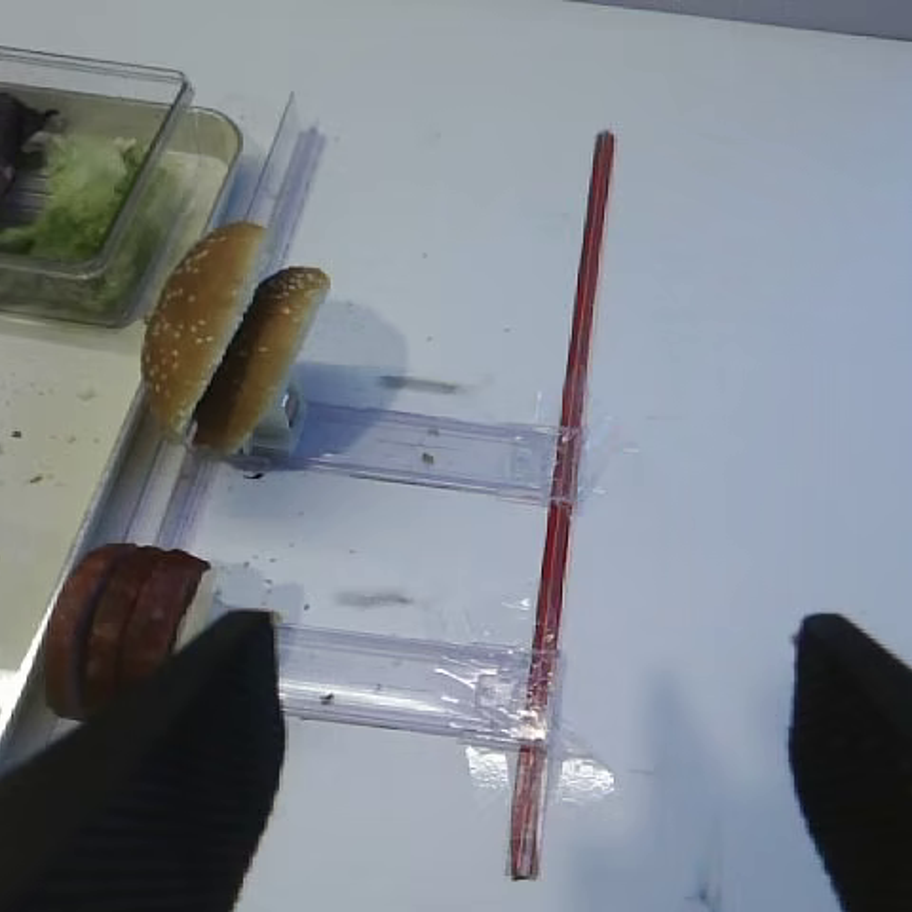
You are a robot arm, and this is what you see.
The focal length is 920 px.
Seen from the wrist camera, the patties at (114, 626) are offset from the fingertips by 6 inches left.
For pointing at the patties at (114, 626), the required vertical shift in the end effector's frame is down.
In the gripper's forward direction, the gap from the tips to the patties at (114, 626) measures 7 inches.
